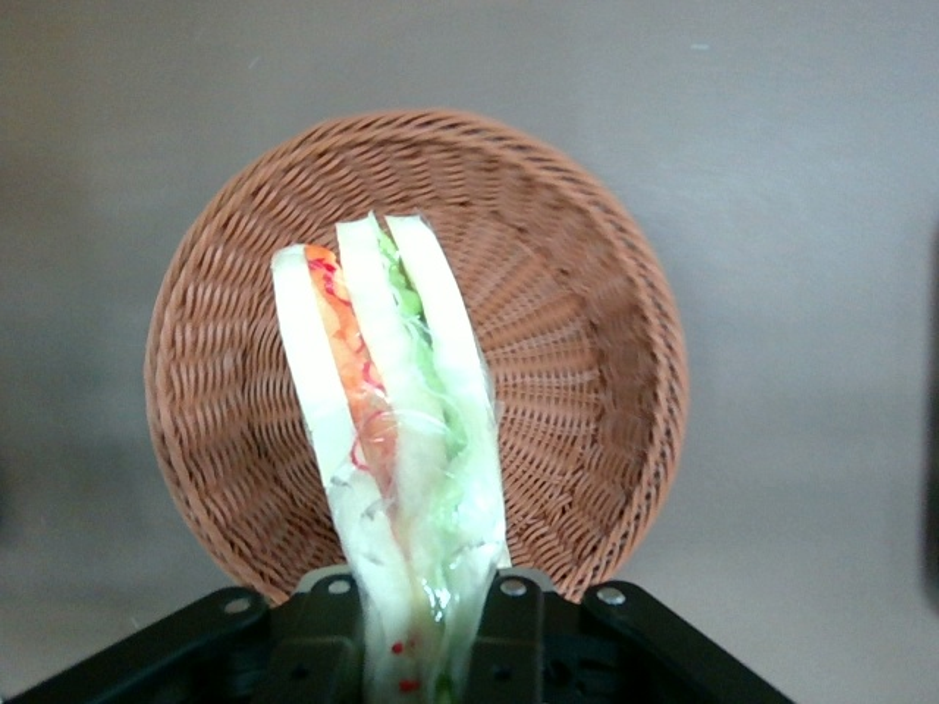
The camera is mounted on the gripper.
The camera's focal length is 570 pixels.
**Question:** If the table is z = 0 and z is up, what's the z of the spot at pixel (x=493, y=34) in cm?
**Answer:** Its height is 0.0 centimetres.

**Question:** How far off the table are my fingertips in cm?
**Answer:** I'd estimate 19.4 centimetres.

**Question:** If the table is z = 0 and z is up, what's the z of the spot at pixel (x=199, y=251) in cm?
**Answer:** Its height is 5.6 centimetres.

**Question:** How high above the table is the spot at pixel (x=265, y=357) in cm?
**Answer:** It's 1.5 centimetres up.

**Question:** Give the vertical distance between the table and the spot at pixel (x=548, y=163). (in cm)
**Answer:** It's 5.9 centimetres up.

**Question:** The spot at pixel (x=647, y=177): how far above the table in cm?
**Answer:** It's 0.0 centimetres up.

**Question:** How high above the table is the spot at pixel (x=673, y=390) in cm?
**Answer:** Its height is 5.8 centimetres.

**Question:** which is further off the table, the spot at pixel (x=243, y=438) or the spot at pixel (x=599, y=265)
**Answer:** The spot at pixel (x=599, y=265) is higher.

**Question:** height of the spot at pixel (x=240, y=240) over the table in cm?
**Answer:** Its height is 4.1 centimetres.

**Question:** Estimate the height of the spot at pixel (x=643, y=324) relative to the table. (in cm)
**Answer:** Its height is 5.3 centimetres.

